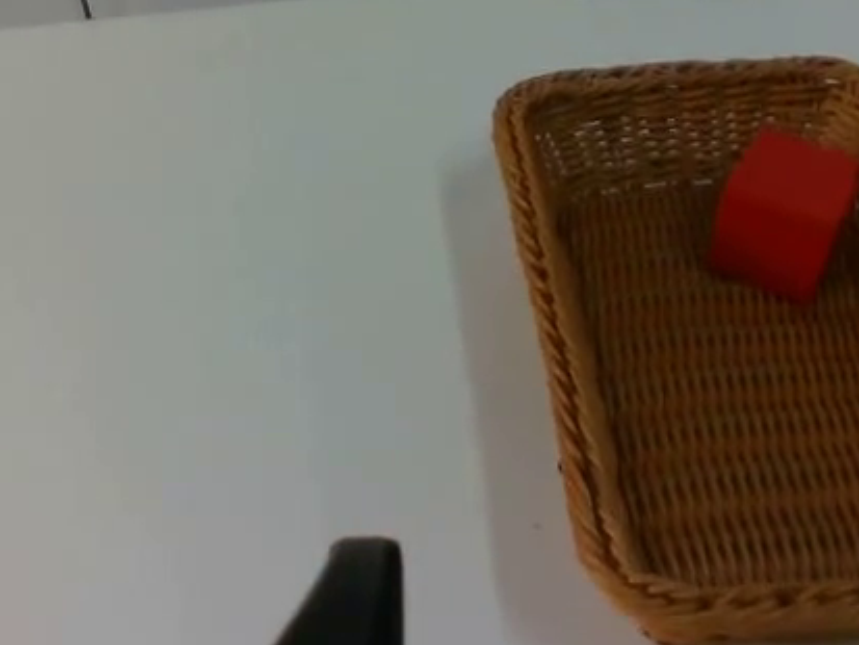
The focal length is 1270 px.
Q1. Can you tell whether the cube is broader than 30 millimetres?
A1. Yes.

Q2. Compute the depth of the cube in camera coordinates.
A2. About 535 millimetres.

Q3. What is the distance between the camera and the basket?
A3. About 516 millimetres.

